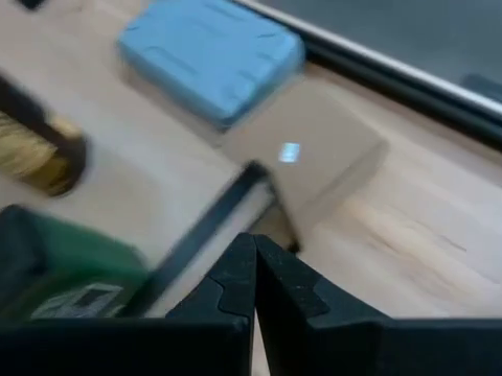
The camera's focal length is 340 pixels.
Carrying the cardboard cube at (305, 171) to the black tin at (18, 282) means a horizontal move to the left in the frame.
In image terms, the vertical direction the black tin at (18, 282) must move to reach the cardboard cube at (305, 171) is up.
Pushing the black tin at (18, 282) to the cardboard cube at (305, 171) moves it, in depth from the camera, farther
